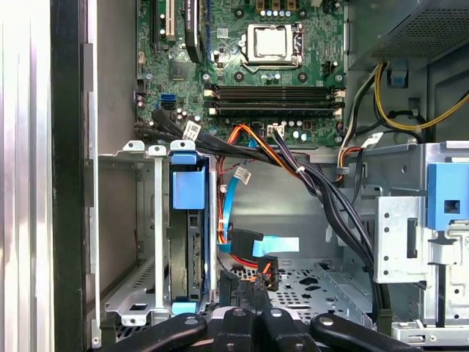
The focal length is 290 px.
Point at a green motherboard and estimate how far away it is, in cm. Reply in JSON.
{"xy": [245, 31], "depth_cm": 34.0}
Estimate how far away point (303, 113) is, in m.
0.331
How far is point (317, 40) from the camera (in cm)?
34.1
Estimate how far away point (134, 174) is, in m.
0.346
